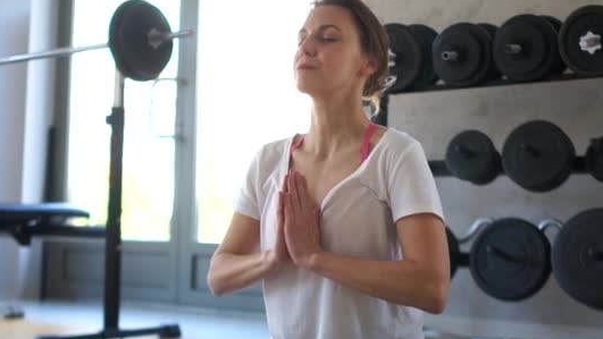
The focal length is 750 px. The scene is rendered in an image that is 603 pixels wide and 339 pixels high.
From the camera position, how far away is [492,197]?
3.36 meters

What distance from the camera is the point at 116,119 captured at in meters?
3.23

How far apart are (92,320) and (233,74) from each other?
1.61m

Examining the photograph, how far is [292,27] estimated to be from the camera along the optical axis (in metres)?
4.20

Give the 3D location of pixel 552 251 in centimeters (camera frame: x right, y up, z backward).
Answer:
(92, -30, -274)

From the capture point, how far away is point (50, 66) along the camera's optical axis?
514 centimetres

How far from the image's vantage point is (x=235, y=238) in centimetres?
131

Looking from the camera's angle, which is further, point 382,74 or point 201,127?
point 201,127

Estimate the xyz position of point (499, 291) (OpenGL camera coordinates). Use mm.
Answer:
(759, -471, -2882)

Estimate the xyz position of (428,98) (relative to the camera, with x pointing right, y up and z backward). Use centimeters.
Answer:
(61, 34, -360)

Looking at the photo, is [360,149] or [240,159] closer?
[360,149]

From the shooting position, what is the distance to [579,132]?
3.15 metres

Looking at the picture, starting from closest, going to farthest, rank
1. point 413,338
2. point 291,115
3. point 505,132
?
point 413,338
point 505,132
point 291,115

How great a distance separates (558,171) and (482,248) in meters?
0.43

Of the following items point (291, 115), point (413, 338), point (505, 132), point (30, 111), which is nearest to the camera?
point (413, 338)

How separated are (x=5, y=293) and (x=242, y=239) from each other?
4059 millimetres

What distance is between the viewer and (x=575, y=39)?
2.76 meters

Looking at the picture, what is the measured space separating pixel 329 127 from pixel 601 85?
86.8 inches

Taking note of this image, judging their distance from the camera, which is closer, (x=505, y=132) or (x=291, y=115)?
(x=505, y=132)

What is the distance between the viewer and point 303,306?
1.13 metres

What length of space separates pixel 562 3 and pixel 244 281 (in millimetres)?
2503

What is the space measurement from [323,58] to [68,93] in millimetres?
4273

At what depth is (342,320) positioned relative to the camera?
1100 mm
